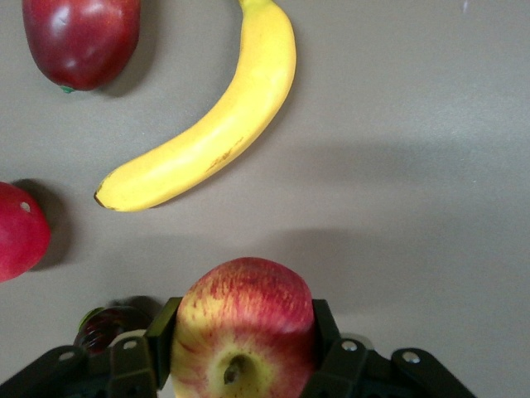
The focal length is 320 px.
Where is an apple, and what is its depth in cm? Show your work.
Pixel: (243, 336)
Opposite edges: (175, 327), (315, 327)
Size in the image = 315 − 175 = 140 px
Actual size ≈ 5.7 cm
Depth = focal length × actual size ÷ size in the image = 320 × 5.7 ÷ 140 = 13.0 cm
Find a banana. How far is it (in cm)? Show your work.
Pixel: (162, 173)
Opposite edges: (142, 209), (288, 16)
Size in the image = √((288 − 142)² + (209 − 16)²) = 242 px
Actual size ≈ 16.3 cm
Depth = focal length × actual size ÷ size in the image = 320 × 16.3 ÷ 242 = 21.6 cm
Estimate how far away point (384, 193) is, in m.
0.244
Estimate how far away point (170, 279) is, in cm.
26.2
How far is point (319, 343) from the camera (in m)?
0.134
